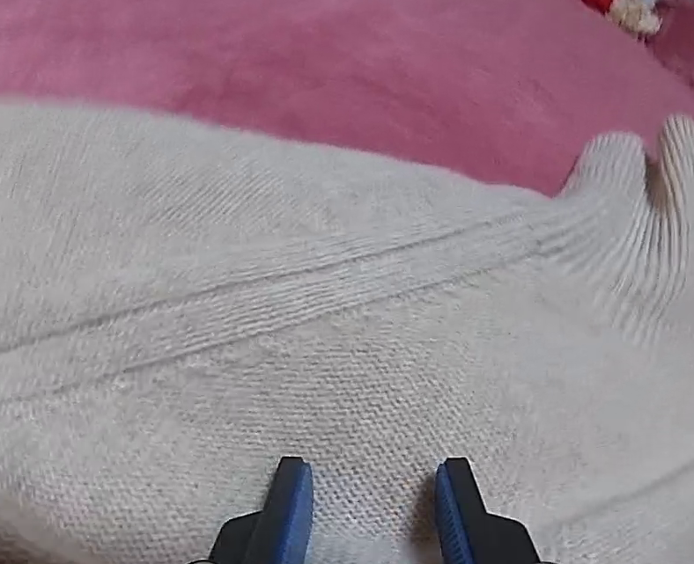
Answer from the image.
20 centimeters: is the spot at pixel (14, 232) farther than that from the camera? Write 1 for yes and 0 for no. 0
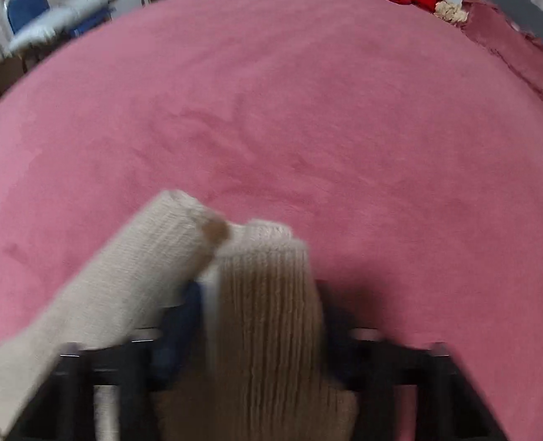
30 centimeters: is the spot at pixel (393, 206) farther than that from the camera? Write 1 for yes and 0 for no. 0
